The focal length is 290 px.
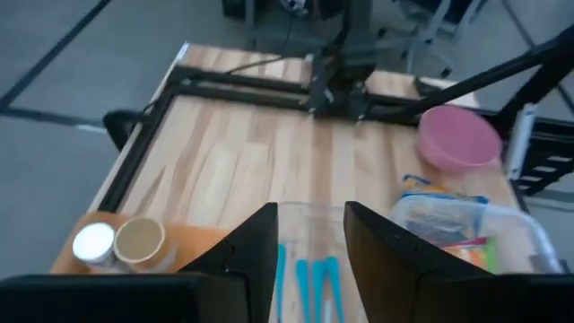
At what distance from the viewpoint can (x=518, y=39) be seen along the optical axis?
8.336ft

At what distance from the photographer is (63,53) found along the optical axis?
204.6cm

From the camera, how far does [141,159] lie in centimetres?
54.2

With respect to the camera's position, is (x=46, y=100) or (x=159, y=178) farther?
(x=46, y=100)

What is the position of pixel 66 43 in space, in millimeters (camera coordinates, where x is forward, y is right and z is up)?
(2119, -1639, 892)

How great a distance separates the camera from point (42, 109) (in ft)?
5.675

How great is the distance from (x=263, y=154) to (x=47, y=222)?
1.336 m

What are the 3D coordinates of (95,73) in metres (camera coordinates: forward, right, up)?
(1.954, -1.314, 0.620)

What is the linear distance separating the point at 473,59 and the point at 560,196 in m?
1.196

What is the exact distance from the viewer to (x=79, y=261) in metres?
0.405

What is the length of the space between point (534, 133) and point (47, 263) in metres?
1.761

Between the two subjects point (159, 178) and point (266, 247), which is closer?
point (266, 247)

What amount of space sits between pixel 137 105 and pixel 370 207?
173.8 cm

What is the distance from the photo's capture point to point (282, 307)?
0.418 meters

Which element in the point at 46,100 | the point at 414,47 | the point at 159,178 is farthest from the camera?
the point at 414,47

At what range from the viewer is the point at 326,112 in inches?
25.24

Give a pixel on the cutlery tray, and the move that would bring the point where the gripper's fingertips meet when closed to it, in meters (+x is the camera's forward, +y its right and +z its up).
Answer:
[309,215], offset (0.399, 0.027, -0.071)

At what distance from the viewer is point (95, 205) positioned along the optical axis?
47.7 centimetres
